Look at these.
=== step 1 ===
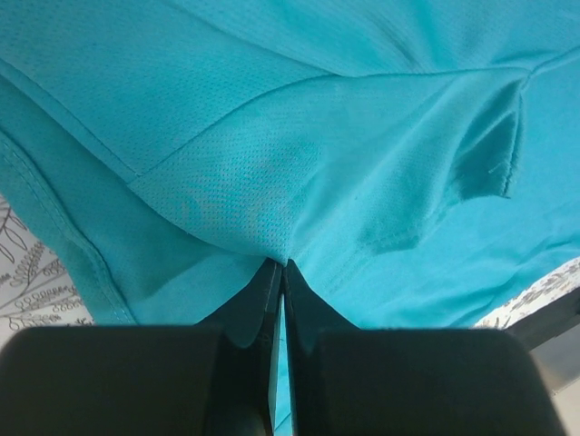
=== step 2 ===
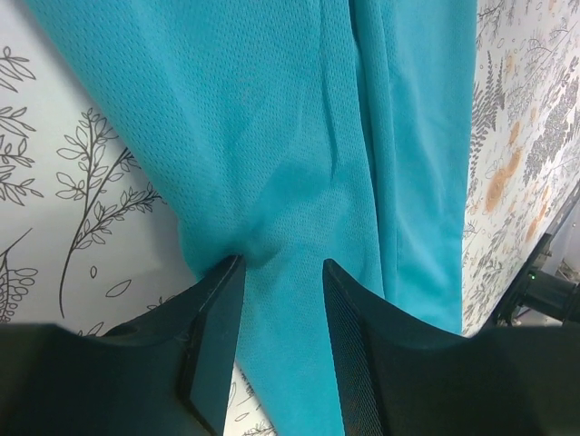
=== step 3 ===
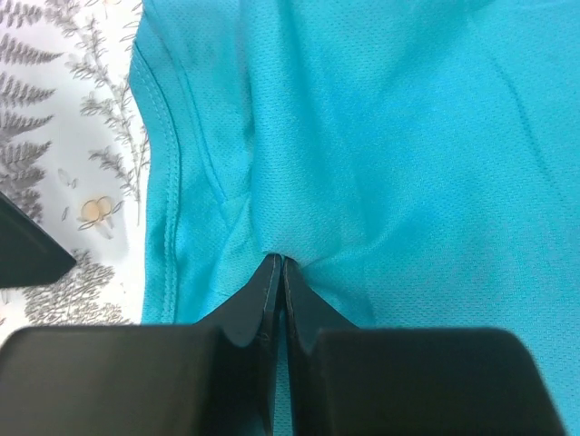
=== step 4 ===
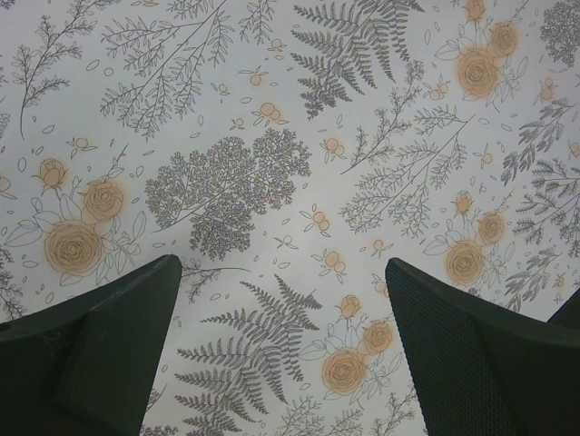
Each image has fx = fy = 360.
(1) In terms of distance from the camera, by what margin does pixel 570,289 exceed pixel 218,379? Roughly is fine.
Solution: 7 cm behind.
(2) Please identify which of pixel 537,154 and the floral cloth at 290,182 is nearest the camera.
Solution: The floral cloth at 290,182 is closest.
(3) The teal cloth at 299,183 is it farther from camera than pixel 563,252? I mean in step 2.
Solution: no
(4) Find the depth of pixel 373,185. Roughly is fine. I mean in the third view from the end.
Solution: Looks like 19 cm.
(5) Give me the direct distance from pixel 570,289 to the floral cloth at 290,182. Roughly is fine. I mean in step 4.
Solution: I get 30 cm.
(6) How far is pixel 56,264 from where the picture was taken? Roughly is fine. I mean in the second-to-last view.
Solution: About 13 cm from the camera.
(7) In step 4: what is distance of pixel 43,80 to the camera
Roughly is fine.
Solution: I'd estimate 25 cm.
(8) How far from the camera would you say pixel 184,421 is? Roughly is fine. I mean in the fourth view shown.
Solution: 28 cm or so.
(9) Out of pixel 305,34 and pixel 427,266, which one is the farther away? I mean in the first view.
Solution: That would be pixel 427,266.
